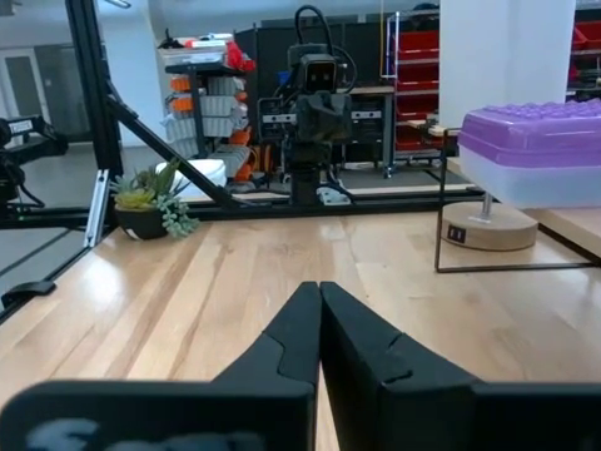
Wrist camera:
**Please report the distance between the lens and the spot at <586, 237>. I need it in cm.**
25.6 cm

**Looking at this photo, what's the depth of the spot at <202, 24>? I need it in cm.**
391.1 cm

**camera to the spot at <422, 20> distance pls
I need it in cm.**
372.0 cm

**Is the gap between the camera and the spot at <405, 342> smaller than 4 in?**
yep

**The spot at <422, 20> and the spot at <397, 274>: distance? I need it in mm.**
3854 mm

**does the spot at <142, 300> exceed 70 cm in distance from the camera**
nope

